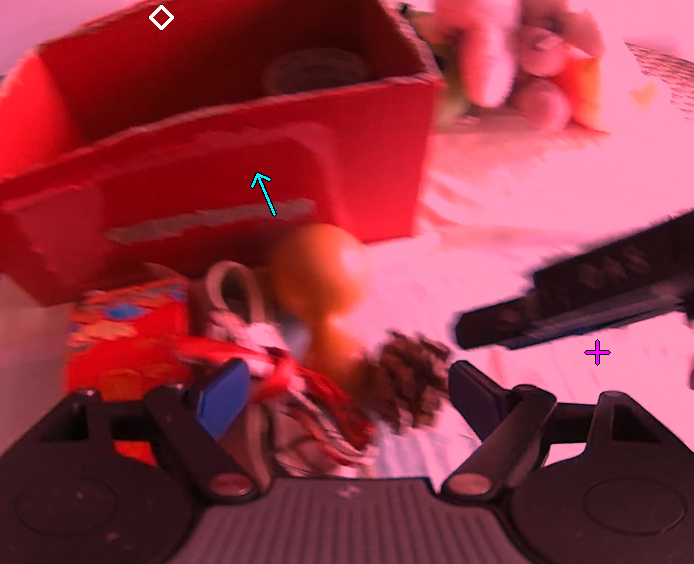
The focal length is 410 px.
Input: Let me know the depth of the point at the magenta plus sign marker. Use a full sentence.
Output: The camera's distance to the point at the magenta plus sign marker comes out to 23.1 cm.
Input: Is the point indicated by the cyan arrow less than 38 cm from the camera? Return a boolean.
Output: true
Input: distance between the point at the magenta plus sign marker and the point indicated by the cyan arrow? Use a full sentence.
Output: The direct distance between the point at the magenta plus sign marker and the point indicated by the cyan arrow works out to 23.8 cm.
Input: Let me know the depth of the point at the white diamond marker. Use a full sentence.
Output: Seen from the camera, the point at the white diamond marker lies at a depth of 25.4 cm.
